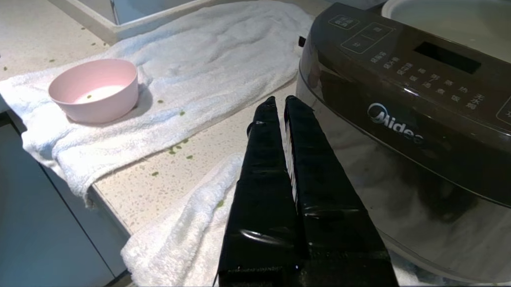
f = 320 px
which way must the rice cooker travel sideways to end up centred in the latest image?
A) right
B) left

B

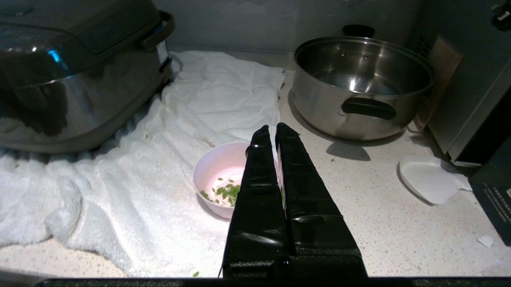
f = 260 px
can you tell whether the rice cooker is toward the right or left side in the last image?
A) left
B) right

A

